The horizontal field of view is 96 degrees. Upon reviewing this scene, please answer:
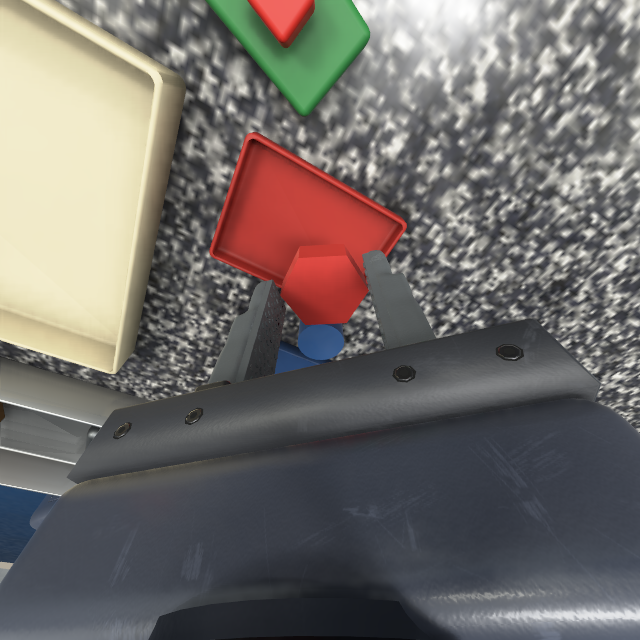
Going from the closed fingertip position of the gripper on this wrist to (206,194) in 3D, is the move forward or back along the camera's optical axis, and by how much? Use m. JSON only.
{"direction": "forward", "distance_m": 0.050}

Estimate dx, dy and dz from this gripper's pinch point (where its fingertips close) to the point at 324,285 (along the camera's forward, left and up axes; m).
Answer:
(-0.002, -0.001, -0.002)

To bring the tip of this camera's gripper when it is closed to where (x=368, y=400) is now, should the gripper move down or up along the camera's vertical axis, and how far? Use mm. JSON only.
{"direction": "down", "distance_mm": 36}

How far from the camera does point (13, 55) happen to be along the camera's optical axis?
0.160 metres

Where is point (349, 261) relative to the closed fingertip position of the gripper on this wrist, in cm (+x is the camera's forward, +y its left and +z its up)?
(-1.0, -1.4, 0.9)

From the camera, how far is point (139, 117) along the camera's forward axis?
0.176m

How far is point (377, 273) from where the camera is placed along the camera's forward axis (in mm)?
124

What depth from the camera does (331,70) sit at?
14.8cm

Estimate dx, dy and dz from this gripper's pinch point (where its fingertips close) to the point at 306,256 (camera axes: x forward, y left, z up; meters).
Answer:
(-0.010, 0.008, 0.012)

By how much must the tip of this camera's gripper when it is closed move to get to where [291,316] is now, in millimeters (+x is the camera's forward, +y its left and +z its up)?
(111, 27, -17)

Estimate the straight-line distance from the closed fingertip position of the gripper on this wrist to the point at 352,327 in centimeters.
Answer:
12.5

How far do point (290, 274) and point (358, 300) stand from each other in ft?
0.131

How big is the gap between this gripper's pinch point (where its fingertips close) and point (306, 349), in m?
0.109

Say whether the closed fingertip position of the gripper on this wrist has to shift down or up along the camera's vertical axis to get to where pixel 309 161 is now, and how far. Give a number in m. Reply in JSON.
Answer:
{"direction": "up", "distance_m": 0.086}

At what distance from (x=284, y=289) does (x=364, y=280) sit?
44mm

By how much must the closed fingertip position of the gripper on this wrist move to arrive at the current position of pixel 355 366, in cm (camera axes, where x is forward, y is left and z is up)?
(-8.8, -0.7, -3.1)

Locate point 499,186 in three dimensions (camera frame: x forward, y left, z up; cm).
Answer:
(20.0, -12.5, 9.3)

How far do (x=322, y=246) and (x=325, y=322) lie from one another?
1.68 inches

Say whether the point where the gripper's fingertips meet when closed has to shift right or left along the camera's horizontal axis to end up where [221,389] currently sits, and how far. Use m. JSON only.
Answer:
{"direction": "left", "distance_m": 0.026}

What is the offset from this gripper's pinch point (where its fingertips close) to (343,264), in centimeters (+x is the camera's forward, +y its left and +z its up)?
(-0.9, -1.1, 0.8)
